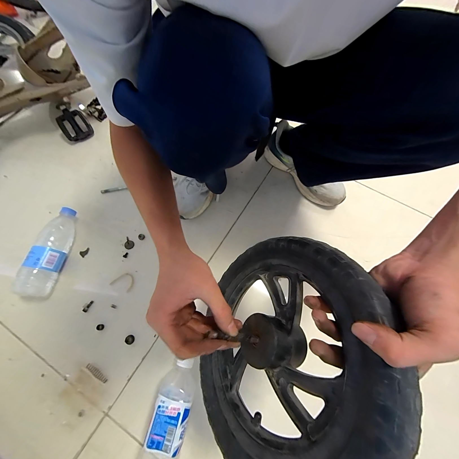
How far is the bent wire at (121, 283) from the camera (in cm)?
48.9
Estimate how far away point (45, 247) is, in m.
0.447
